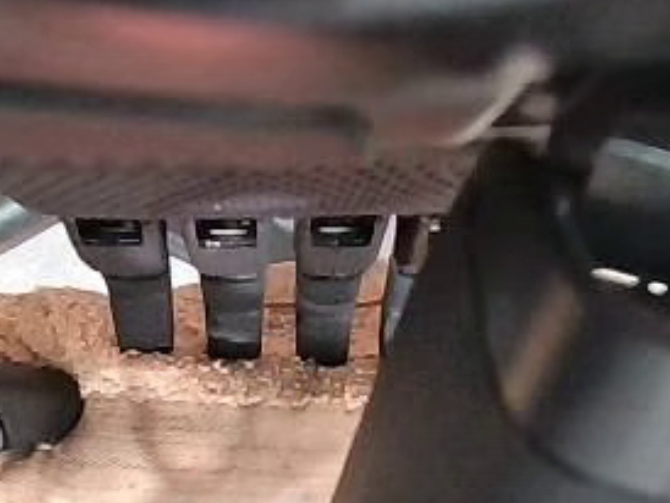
Along the viewing direction, how far away is pixel (x=125, y=162)? Tell me briefly. Measured from the camera, pixel (x=125, y=162) is 7.5 cm away.
Pixel (x=485, y=137) is how far from the camera? Tell me briefly. From the viewpoint of this photo, pixel (x=485, y=137) is 6.9 cm away.
which of pixel (x=177, y=223) and pixel (x=323, y=340) does the camera see from farther away
Tell me briefly. Of the pair pixel (x=177, y=223) and pixel (x=323, y=340), the one farther out is pixel (x=323, y=340).
How far is pixel (x=353, y=474) located from pixel (x=177, y=223)? Tell me briefly. The distance separating pixel (x=353, y=474) and pixel (x=177, y=223) is roughly 5.4 cm.
